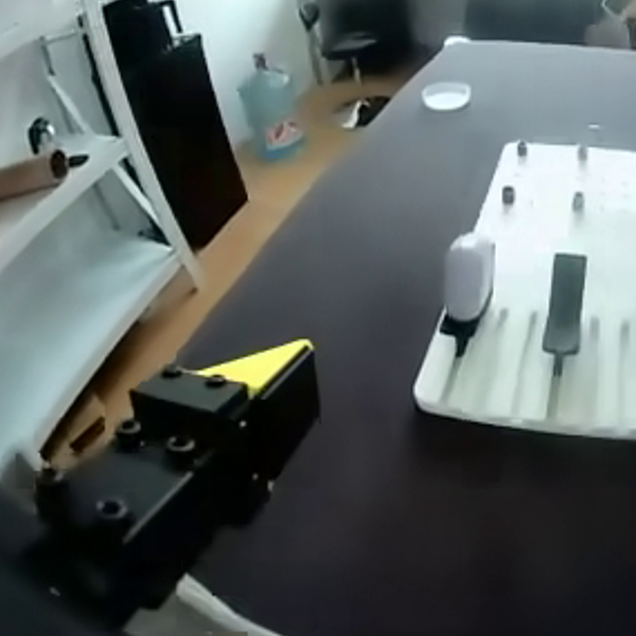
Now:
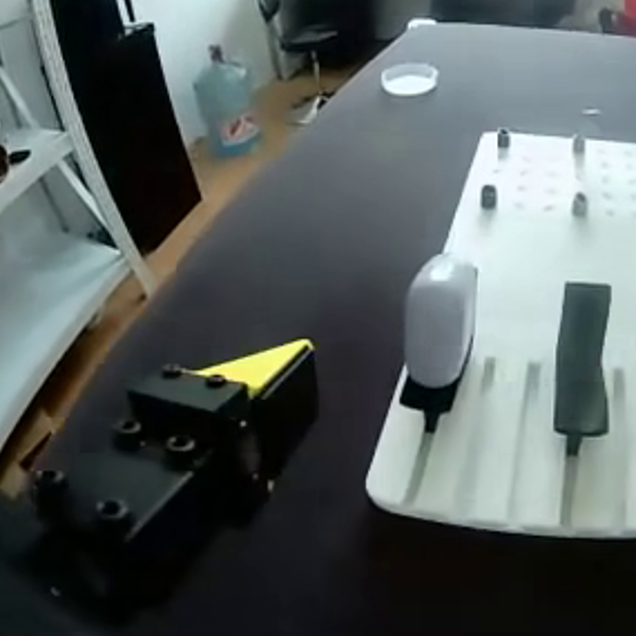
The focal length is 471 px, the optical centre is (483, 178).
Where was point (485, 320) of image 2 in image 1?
[501, 281]
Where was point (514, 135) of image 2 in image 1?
[531, 145]
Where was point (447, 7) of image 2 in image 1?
[481, 18]
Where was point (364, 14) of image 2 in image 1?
[402, 21]
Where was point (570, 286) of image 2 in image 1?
[558, 256]
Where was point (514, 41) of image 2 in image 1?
[538, 58]
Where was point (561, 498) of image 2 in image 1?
[547, 400]
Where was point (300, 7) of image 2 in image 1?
[339, 15]
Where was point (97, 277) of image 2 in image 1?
[148, 273]
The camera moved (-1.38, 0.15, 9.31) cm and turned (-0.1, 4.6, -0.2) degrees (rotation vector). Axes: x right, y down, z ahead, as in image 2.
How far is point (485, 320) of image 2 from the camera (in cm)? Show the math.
Same point in image 1: (501, 281)
Lens distortion: small
With the camera's turn undone = (501, 281) rotated by (0.1, -4.6, 0.2) degrees = (463, 280)
Shift in y = 280 - 320 = -40 px
Pixels from centre = 280 - 178 = 102 px
Depth = (focal length * move down - pixels from centre * move ahead) / shift = (471 * 0.15 - 102 * 9.31) / (-40) = (70.65 - 949.62) / (-40) = -878.97 / (-40) = 22.0 cm
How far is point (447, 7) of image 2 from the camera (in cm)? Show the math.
Same point in image 1: (481, 18)
Lens distortion: too large to triangulate
Depth by eye ≈ 169.2 cm
